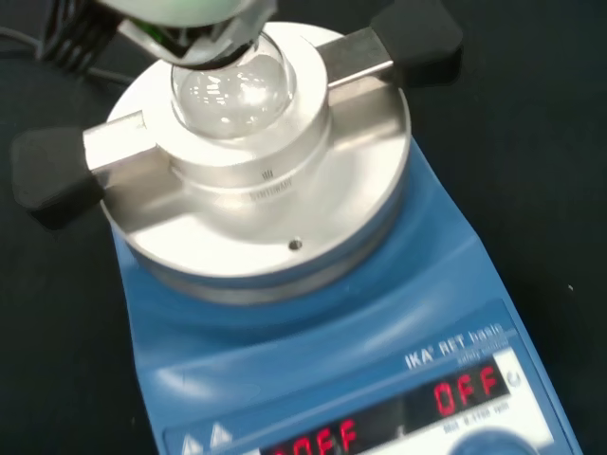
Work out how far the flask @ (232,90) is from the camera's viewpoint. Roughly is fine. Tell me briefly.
Close to 216 mm.

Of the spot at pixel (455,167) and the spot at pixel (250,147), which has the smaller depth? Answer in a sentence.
The closer one is the spot at pixel (250,147).

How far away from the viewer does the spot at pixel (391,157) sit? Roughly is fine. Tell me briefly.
255 mm or so.

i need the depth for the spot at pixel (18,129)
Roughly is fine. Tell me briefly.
399 mm.

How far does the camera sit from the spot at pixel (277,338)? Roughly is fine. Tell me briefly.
260 mm from the camera.

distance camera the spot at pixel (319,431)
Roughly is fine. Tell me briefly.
240 mm.

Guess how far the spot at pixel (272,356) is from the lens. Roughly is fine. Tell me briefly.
Roughly 256 mm from the viewpoint.

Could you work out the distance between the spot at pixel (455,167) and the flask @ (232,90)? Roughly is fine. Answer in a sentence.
The distance is about 177 mm.

